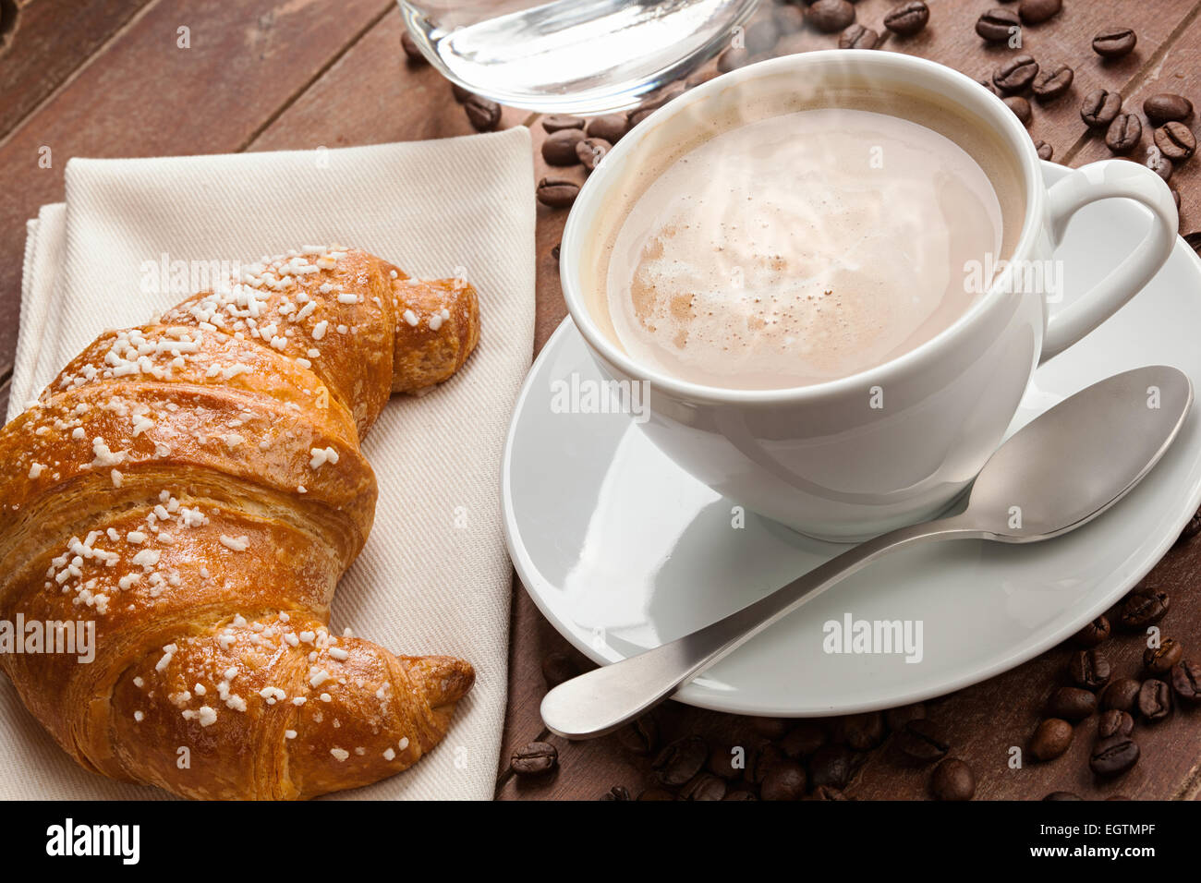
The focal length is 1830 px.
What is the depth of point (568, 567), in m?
0.368
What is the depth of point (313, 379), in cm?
40.6
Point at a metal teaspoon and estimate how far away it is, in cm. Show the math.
Pixel: (998, 500)
Endpoints: (551, 726), (1190, 394)
Apparent size = √((1190 - 551)² + (726 - 394)²) = 720 px
Physical size ≈ 13.5 cm
Distance from the camera = focal length · physical size / apparent size = 1830 · 13.5 / 720 = 34.3 cm
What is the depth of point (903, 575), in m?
0.347
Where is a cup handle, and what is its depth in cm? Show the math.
Pixel: (1133, 263)
Endpoints: (1056, 355), (1135, 163)
Apparent size = √((1135 - 1056)² + (355 - 163)²) = 208 px
Physical size ≈ 3.7 cm
Distance from the camera = focal length · physical size / apparent size = 1830 · 3.7 / 208 = 32.6 cm
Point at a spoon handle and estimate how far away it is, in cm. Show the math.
Pixel: (708, 643)
Endpoints: (549, 726), (960, 516)
Apparent size = √((960 - 549)² + (726 - 516)²) = 462 px
Physical size ≈ 8.6 cm
Distance from the camera = focal length · physical size / apparent size = 1830 · 8.6 / 462 = 34.1 cm
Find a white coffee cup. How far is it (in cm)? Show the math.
Pixel: (920, 387)
Endpoints: (656, 440), (1165, 190)
Apparent size = √((1165 - 656)² + (440 - 190)²) = 567 px
Physical size ≈ 10.2 cm
Distance from the camera = focal length · physical size / apparent size = 1830 · 10.2 / 567 = 32.9 cm
